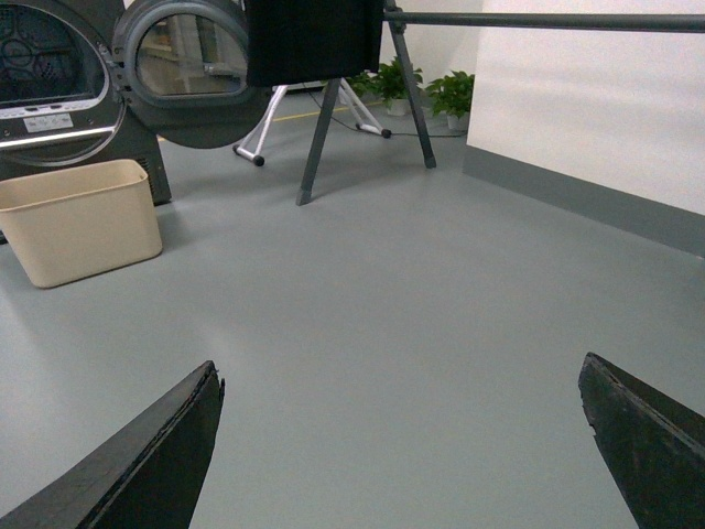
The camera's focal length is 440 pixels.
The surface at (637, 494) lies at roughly 82 millimetres from the camera.
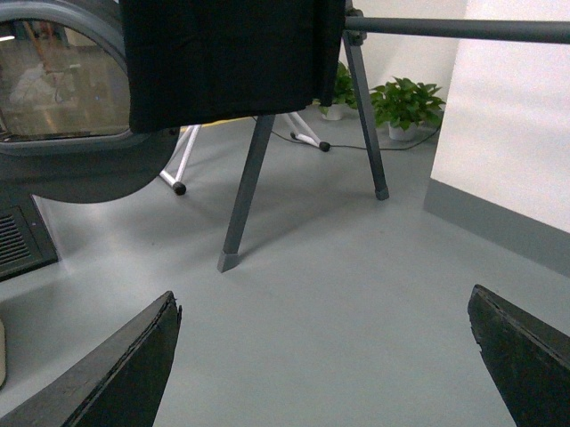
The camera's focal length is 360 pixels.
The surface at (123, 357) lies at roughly 73 millimetres from the camera.
